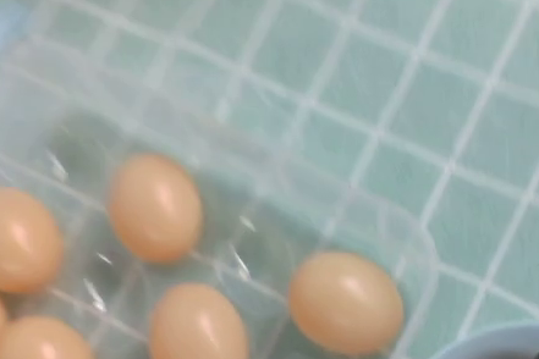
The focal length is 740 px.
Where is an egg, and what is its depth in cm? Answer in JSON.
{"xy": [199, 349], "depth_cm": 31.5}
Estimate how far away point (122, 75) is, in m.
0.382
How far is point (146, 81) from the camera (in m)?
0.383
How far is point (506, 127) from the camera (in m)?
0.357
